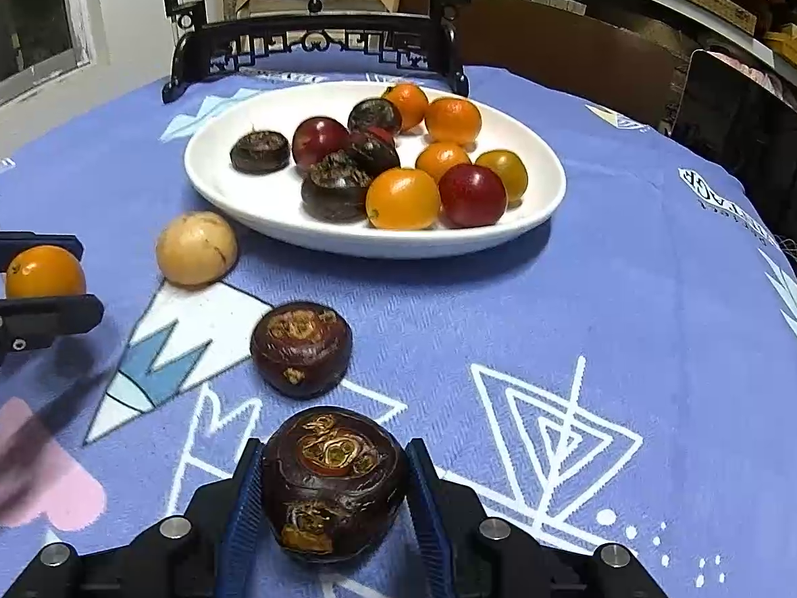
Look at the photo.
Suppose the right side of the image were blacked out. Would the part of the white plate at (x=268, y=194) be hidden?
No

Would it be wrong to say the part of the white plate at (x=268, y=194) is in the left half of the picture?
No

